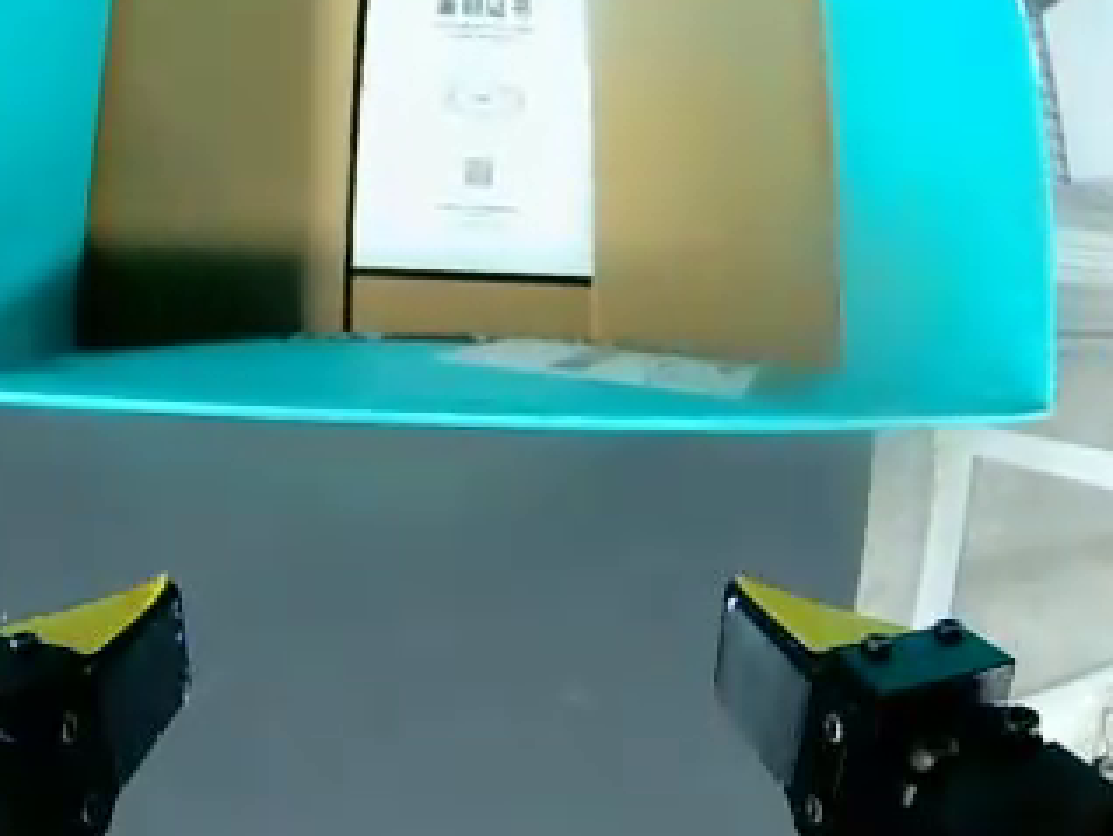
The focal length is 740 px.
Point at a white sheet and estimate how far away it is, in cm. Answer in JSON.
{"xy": [470, 124], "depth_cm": 34.6}
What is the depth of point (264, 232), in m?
0.344
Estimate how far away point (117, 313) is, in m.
0.341
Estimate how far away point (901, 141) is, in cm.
28.5
